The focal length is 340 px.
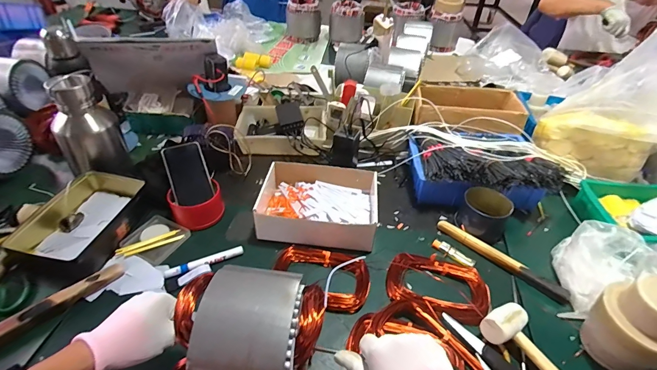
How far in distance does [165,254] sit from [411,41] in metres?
1.133

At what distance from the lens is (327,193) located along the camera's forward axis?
774 mm

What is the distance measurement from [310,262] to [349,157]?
28.8 cm

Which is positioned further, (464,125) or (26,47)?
(26,47)

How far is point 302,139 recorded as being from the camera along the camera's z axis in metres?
0.892

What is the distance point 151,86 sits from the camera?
0.994m

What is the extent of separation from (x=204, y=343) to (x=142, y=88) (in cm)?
89.5

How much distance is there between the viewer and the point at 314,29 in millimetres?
1618

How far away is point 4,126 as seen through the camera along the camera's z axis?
782 millimetres

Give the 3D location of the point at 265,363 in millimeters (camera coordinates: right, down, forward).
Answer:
(-64, 182, 342)

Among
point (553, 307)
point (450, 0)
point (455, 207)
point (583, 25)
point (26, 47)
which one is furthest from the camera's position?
point (583, 25)

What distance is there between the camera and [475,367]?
50.2 centimetres

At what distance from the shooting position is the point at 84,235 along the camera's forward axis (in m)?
0.667

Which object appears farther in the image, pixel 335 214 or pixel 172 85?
pixel 172 85

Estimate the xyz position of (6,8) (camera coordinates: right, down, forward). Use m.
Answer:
(-1.155, -0.632, 1.204)

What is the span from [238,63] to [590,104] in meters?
1.166

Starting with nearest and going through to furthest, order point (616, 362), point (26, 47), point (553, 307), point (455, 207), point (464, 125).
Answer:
point (616, 362)
point (553, 307)
point (455, 207)
point (464, 125)
point (26, 47)

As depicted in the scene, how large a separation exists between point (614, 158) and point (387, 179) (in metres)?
0.557

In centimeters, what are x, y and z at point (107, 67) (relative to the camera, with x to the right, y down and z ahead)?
(-57.6, -30.7, 87.7)

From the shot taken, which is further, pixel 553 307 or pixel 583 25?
pixel 583 25

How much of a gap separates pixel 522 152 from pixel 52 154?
3.910 ft

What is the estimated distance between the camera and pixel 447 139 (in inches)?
32.84

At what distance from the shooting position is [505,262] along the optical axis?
2.178ft
